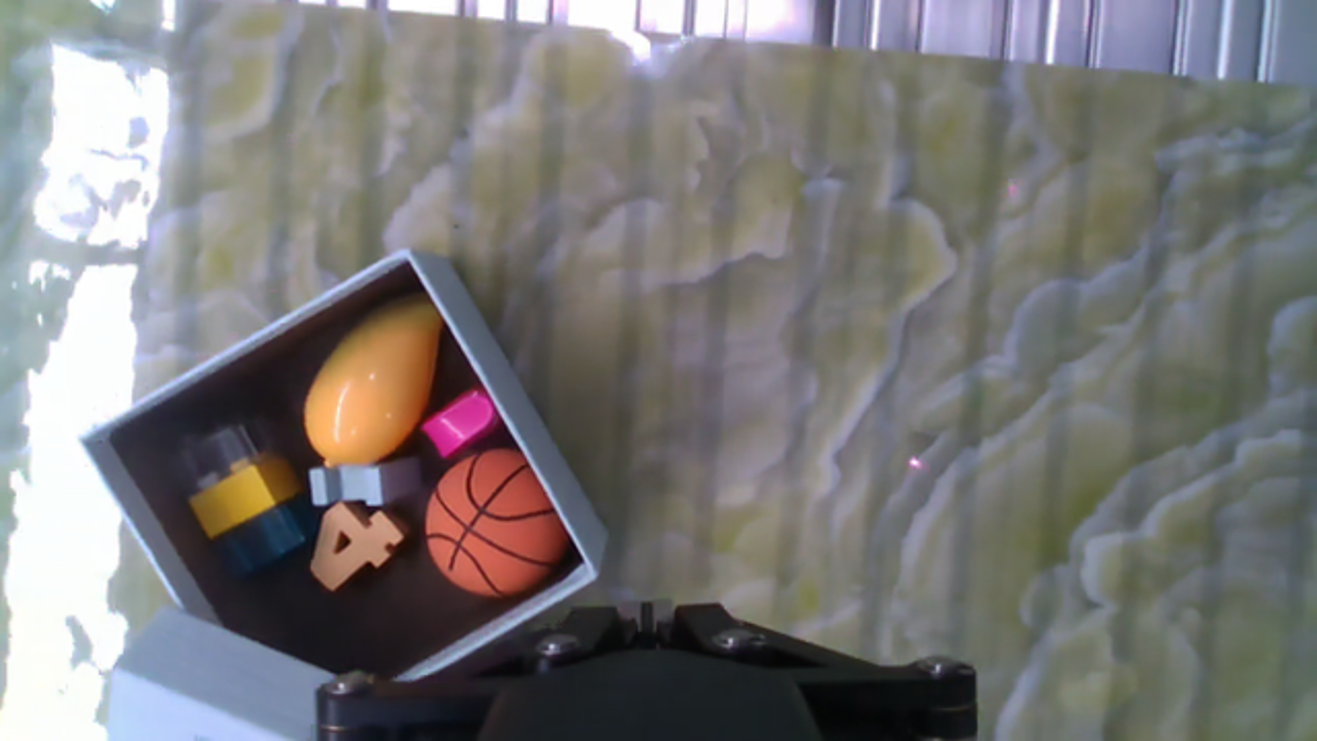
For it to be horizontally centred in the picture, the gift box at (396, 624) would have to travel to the right.
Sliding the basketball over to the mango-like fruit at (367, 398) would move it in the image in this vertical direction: up.
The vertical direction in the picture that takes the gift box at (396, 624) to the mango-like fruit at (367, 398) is up.
